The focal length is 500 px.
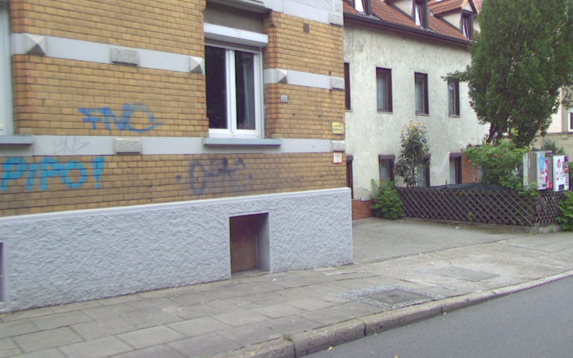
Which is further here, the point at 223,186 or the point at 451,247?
the point at 451,247

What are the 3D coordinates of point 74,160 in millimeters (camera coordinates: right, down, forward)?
(-2471, -212, 5797)

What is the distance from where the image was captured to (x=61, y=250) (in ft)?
18.5

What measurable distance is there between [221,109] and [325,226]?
382 cm

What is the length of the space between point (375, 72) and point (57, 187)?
45.0 feet

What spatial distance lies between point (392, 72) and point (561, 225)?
745cm

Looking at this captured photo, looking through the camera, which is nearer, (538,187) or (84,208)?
(84,208)

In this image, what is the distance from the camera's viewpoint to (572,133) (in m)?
33.2

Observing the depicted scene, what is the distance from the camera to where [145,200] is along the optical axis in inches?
251

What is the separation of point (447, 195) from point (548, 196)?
2.81 m

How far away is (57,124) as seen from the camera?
5.67 meters

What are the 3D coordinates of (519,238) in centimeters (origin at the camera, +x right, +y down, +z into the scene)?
(572, 140, 1232)

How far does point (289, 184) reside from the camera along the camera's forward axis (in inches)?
316

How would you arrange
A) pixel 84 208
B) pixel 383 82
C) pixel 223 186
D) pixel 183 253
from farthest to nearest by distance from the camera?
pixel 383 82 > pixel 223 186 > pixel 183 253 > pixel 84 208

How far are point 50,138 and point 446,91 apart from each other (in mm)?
17564

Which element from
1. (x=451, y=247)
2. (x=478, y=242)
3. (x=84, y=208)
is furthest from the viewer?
(x=478, y=242)

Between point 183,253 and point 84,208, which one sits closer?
point 84,208

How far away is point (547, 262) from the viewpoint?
31.2 ft

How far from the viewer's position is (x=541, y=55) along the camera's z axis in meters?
14.8

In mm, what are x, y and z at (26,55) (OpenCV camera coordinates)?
(-2837, -1303, 5433)

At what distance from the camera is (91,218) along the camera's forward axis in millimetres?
5844

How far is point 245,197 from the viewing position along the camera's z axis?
737 centimetres

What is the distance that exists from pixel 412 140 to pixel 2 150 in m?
13.5
